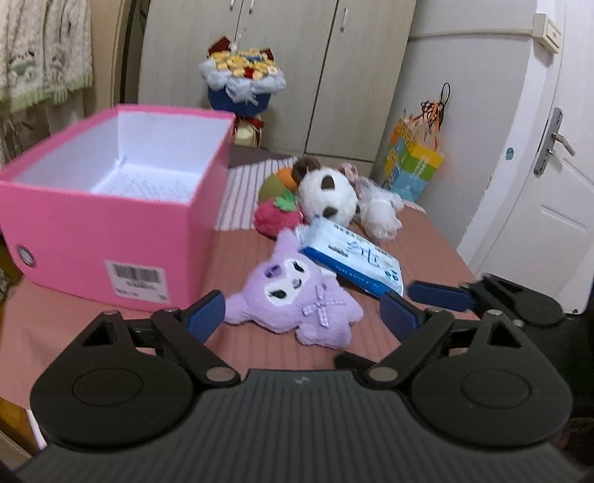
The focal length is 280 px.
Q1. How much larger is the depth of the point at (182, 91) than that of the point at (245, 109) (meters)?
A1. 0.117 metres

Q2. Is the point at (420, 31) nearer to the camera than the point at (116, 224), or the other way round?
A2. the point at (116, 224)

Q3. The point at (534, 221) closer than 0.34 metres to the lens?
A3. no

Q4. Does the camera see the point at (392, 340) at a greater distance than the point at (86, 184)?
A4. no

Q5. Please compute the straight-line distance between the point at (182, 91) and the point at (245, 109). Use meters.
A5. 0.337 metres

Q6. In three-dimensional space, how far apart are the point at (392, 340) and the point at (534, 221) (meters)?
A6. 0.840 metres

